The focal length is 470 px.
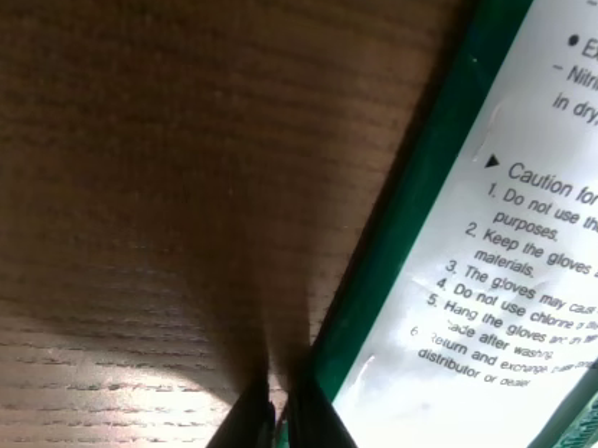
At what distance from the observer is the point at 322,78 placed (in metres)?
0.068

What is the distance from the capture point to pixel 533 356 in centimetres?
8.7

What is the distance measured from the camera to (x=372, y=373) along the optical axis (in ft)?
0.281

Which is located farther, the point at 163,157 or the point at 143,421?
the point at 143,421

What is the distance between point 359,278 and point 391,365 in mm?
18

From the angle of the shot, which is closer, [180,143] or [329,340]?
[180,143]

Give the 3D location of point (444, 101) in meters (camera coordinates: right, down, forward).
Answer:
(0.020, -0.017, 0.065)

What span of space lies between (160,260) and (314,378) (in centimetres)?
3.8

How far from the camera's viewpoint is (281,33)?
64mm

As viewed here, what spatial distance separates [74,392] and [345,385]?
50 millimetres

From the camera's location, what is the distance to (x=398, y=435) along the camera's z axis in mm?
96

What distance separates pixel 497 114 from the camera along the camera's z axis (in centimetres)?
6.4

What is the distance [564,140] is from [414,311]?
34 mm

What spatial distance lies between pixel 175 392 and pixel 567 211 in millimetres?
75

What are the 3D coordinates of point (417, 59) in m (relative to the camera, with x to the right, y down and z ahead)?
(0.018, -0.024, 0.071)

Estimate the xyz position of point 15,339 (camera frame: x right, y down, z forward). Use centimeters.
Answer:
(-4.7, 1.9, 7.4)

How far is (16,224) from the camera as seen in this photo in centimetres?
6.6

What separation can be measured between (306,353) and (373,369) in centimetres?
1.4

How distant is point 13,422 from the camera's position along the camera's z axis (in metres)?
0.082

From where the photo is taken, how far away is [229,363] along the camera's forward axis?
8.9 cm
